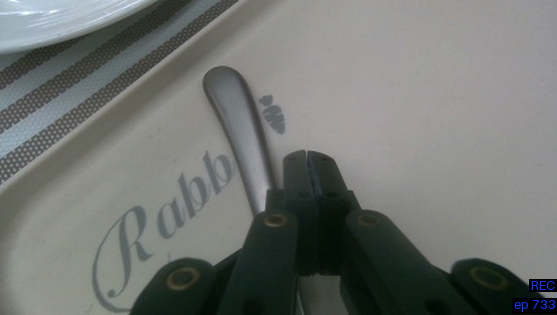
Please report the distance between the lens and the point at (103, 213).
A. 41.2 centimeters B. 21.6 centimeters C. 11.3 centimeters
C
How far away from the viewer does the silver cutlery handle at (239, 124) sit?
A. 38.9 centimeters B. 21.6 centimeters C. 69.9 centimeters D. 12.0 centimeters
D
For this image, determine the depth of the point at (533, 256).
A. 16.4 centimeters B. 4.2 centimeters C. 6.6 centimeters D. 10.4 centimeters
D
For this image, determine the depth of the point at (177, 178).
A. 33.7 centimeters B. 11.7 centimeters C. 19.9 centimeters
B
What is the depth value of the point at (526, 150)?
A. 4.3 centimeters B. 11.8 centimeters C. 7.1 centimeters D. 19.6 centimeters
B
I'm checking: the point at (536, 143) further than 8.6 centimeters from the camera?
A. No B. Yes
B
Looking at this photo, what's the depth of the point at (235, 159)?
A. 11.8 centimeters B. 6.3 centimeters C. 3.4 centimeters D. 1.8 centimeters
A
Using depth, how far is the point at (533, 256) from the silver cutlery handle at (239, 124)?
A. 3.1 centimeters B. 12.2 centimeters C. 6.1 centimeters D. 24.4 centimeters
B
